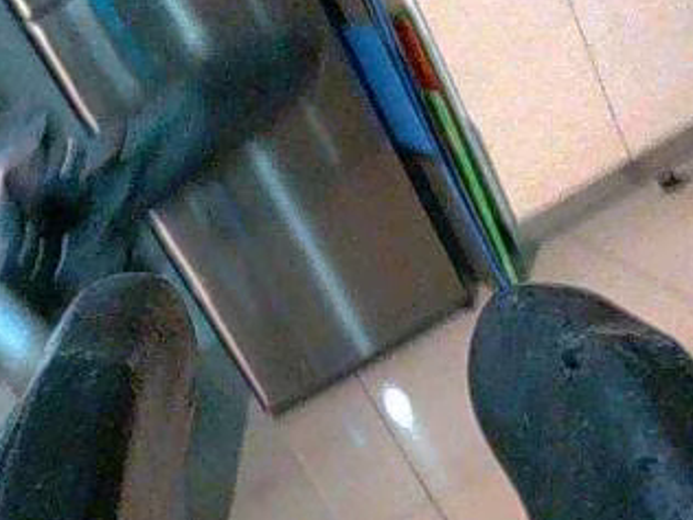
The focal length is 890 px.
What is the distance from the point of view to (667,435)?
2.71 inches

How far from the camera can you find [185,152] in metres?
0.226

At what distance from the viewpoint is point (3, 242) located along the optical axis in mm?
208

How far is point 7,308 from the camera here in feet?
0.690

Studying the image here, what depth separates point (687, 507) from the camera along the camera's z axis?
0.212 feet

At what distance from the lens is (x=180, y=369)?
9.4 centimetres

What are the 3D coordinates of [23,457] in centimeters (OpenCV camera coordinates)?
(-2.4, 1.5, 6.5)

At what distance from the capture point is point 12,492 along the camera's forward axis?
0.062m

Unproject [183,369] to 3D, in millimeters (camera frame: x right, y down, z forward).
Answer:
(-18, 12, 96)

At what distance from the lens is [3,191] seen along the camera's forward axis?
21.0 centimetres

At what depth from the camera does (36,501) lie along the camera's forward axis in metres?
0.061

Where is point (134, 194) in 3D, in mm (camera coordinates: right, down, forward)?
(-54, -17, 225)
